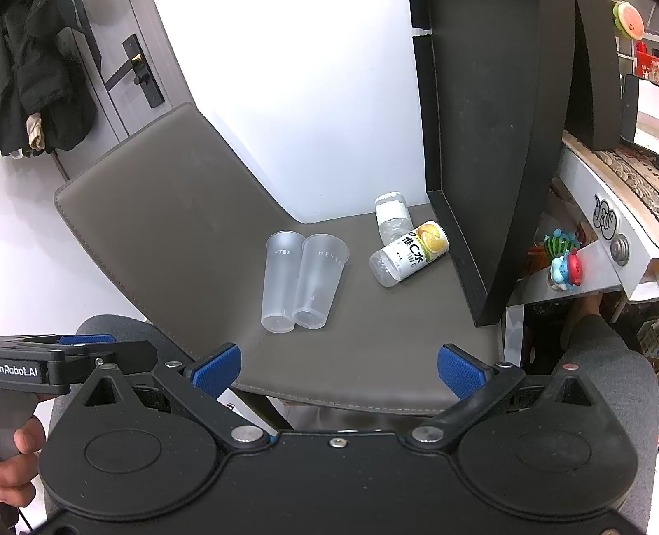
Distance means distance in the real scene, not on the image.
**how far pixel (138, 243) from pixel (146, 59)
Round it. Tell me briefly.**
46 cm

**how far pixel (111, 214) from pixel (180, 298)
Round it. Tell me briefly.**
17 cm

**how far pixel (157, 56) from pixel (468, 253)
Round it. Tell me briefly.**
75 cm

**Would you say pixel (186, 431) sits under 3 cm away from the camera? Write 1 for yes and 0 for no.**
0

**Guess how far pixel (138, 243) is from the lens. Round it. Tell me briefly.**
Around 39 cm.

